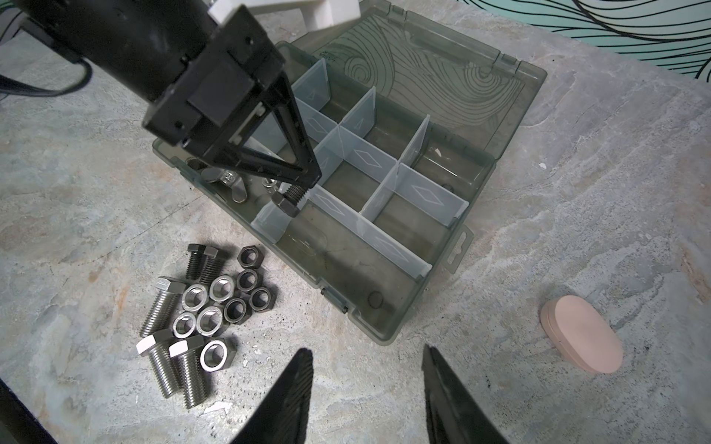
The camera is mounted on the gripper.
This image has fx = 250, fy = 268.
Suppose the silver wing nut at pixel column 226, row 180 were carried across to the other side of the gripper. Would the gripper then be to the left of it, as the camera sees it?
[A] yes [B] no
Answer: A
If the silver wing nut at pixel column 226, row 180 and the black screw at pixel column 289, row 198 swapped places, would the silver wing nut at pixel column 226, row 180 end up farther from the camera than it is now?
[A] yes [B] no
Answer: B
